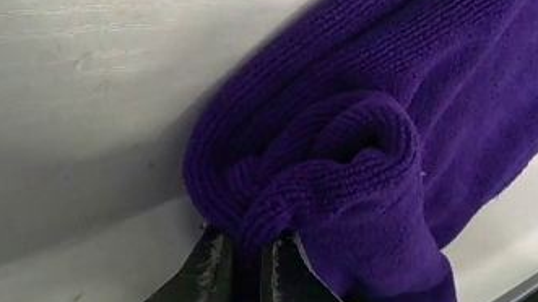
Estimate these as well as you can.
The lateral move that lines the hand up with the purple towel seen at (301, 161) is 10 millimetres to the right.
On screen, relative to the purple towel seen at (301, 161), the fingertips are lower.
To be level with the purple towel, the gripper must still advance 7 millimetres.
